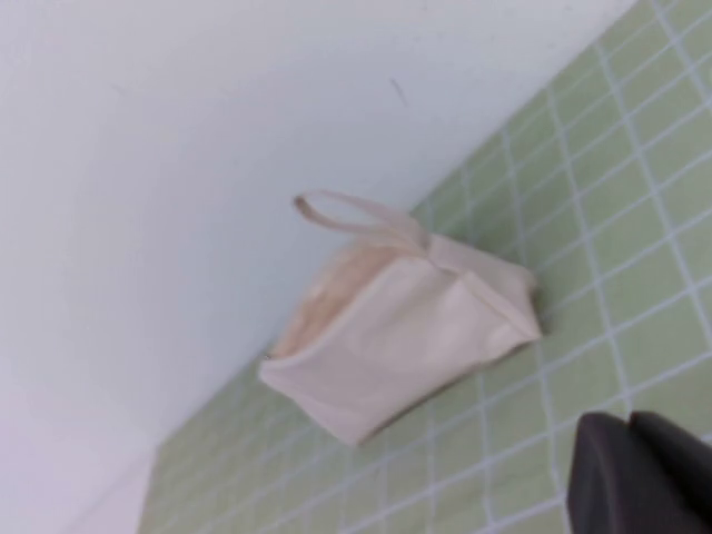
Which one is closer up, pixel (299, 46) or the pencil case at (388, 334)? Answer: The pencil case at (388, 334), by the look of it.
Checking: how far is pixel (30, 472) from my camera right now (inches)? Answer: 40.5 in.
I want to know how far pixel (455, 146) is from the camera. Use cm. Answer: The camera is 62.1 cm from pixel (455, 146).
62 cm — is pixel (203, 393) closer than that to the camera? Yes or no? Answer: No
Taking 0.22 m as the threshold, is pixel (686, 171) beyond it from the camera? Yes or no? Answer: Yes
